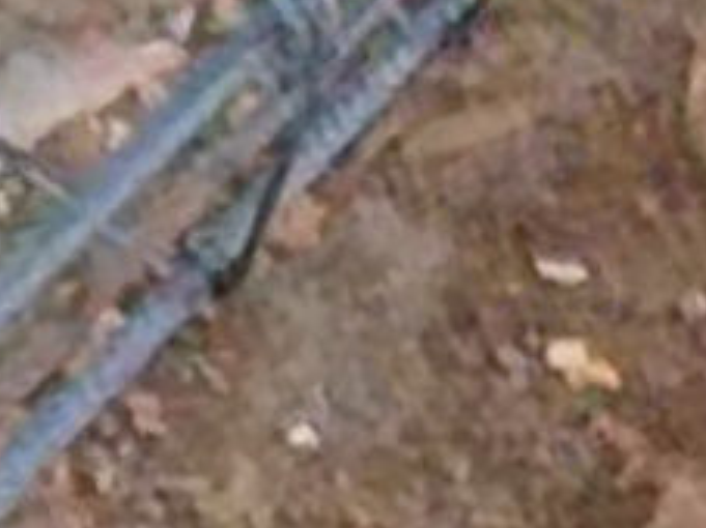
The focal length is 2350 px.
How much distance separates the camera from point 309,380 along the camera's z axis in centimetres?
166.9

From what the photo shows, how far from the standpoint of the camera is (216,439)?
1638 mm

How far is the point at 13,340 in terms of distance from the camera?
5.646 feet

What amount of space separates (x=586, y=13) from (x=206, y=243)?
390 millimetres

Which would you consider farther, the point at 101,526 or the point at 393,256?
the point at 393,256

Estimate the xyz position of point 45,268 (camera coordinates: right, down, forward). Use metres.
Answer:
(-0.221, 0.003, 1.683)

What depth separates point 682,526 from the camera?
1.62m

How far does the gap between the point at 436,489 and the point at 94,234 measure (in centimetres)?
30.9

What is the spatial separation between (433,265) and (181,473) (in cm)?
26.2

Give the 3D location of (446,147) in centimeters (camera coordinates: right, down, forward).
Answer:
(7.1, -8.9, 179.8)

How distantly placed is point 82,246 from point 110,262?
0.02m

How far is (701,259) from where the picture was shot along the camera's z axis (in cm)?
177.4

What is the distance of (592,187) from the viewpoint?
1.80m

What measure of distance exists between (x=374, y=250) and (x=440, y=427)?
0.15 m

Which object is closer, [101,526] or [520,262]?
[101,526]

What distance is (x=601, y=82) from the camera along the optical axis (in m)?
1.85

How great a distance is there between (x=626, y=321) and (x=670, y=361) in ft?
0.15

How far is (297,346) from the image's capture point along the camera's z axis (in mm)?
1677

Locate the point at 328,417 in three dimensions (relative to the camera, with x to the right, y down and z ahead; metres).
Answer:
(-0.018, 0.108, 1.655)

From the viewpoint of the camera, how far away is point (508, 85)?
1.83 metres

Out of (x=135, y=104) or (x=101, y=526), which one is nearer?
(x=101, y=526)
